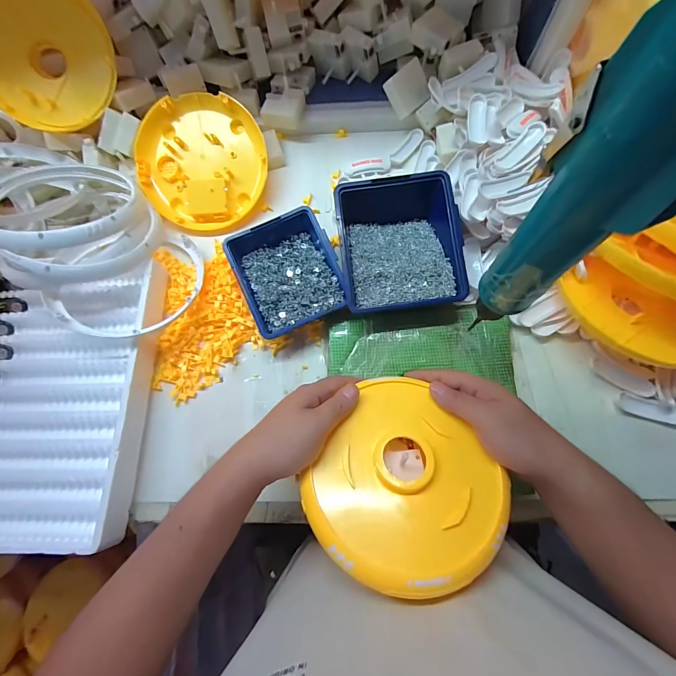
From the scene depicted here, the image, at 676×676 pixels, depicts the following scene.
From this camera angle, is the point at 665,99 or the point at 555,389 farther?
the point at 555,389

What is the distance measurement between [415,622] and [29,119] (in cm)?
75.2

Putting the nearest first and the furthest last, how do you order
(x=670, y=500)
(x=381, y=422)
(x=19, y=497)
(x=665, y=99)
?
(x=665, y=99) → (x=381, y=422) → (x=670, y=500) → (x=19, y=497)

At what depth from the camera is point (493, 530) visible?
246 millimetres

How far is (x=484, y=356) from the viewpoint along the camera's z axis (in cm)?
38.4

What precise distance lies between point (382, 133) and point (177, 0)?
1.105ft

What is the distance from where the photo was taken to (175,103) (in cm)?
44.5

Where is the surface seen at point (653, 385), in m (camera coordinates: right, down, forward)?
(0.363, 0.054, 0.363)

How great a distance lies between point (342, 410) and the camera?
0.977ft

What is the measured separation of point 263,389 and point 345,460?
0.164 meters

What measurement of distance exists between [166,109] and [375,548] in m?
0.587

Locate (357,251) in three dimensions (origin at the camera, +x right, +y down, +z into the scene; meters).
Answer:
(0.025, -0.112, 0.406)

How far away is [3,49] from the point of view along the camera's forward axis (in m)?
0.430

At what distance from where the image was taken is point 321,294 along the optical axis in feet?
1.299

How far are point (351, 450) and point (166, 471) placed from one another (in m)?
0.251

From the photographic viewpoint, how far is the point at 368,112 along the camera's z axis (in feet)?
1.603

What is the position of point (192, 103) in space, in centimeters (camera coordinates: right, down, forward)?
(-20.9, -33.7, 45.2)

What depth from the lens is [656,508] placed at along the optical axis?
1.126 ft

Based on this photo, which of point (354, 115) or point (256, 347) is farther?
point (354, 115)

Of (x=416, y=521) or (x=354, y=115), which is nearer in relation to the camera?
(x=416, y=521)

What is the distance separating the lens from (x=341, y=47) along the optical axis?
471mm

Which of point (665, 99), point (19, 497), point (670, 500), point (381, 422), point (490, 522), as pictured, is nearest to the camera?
point (665, 99)

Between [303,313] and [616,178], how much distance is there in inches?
12.45
